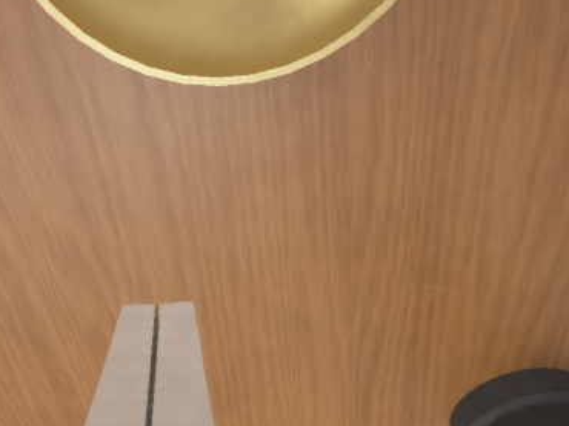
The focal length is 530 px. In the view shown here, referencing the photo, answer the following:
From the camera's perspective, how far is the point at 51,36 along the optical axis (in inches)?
7.68

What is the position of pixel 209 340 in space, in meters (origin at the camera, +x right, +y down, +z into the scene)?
(-0.044, 0.074, 0.308)

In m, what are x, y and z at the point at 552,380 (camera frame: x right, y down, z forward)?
(0.156, 0.098, 0.348)

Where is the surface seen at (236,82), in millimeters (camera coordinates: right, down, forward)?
(-18, -47, 186)

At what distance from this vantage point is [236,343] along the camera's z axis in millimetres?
312

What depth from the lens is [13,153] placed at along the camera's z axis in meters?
0.222

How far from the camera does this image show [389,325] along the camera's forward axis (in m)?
0.317

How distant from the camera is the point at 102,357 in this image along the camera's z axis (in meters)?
0.306

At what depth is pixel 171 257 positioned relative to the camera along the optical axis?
268 millimetres

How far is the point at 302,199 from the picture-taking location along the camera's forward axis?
0.258 metres

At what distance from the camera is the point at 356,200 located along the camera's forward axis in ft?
0.862

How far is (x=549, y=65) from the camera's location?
9.27 inches
